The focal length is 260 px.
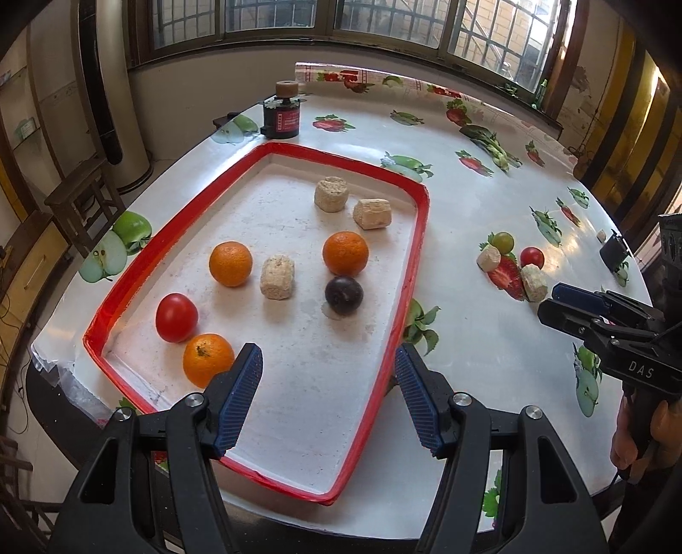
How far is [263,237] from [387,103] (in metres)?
0.527

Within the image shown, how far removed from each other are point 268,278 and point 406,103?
59.6cm

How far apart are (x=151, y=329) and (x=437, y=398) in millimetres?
198

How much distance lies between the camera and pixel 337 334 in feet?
0.608

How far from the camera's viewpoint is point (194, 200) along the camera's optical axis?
0.218 m

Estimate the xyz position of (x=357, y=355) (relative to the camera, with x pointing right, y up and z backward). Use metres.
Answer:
(0.021, -0.053, -0.178)

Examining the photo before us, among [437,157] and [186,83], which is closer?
[437,157]

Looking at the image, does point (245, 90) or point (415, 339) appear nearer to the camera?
point (415, 339)

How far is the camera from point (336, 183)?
248mm

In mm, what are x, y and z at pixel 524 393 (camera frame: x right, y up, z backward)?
(171, -99, -165)

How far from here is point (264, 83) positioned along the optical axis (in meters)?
1.142

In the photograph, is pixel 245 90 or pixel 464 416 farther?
pixel 245 90

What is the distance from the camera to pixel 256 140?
35.6 centimetres

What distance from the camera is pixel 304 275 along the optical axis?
0.699 feet

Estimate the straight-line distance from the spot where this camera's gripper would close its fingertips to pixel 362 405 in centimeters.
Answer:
5.8

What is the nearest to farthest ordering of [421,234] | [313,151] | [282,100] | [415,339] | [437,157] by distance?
[415,339] → [421,234] → [313,151] → [282,100] → [437,157]

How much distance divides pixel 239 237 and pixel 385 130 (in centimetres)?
35.5

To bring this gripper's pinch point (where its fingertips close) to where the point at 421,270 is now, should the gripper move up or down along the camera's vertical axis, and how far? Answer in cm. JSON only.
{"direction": "up", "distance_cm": 4.3}

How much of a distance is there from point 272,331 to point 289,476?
0.101 meters

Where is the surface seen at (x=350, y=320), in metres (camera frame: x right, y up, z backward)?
(0.017, -0.030, -0.193)

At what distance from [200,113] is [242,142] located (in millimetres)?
1484

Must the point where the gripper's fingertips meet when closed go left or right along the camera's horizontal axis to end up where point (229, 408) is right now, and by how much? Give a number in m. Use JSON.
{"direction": "left", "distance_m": 0.032}

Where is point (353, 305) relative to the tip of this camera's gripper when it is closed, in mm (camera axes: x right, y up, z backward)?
(18, 16, -53)

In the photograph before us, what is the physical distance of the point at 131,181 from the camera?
4.596 feet

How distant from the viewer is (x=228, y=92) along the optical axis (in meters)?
1.191

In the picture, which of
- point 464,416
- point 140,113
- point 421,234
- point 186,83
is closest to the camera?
point 464,416

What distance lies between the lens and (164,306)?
5.95 inches
